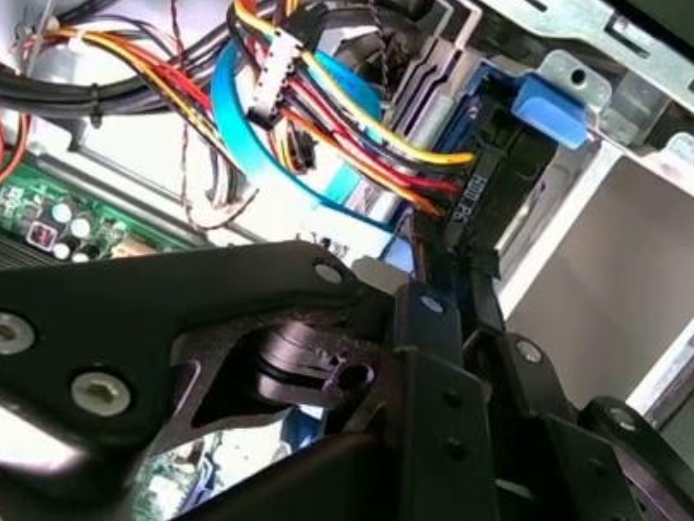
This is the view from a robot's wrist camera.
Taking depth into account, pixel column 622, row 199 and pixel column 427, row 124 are 12.6 cm apart.
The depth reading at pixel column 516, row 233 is 17.0 cm.
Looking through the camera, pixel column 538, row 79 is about 15.1 cm away.
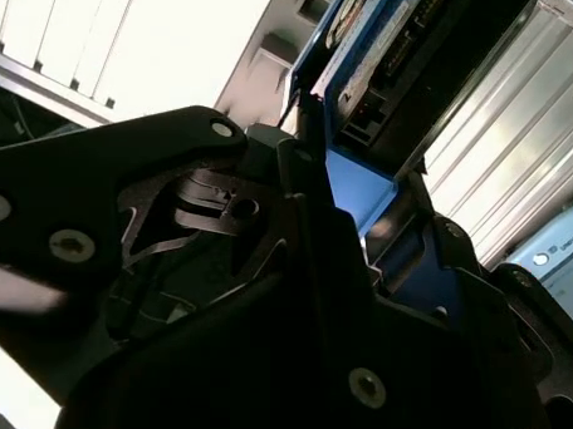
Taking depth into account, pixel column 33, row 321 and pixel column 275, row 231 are 4.5 cm apart.
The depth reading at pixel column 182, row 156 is 9.6 cm.
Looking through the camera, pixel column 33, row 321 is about 6.8 cm away.
